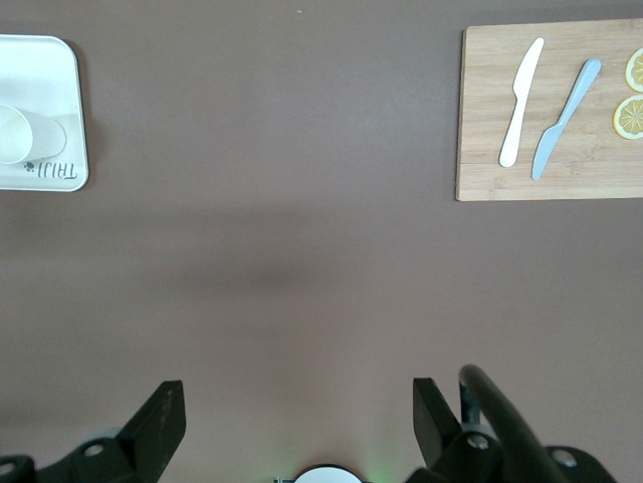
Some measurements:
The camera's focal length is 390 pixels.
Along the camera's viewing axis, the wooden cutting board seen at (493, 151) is 55.9 cm out.
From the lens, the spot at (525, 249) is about 60.3 cm away.
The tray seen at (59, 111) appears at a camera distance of 57.5 cm.
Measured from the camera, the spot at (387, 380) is 66.1 cm away.
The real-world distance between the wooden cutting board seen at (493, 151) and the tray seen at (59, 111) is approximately 64.4 cm.
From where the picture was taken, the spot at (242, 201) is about 60.1 cm away.
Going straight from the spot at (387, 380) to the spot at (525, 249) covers 31.1 cm.
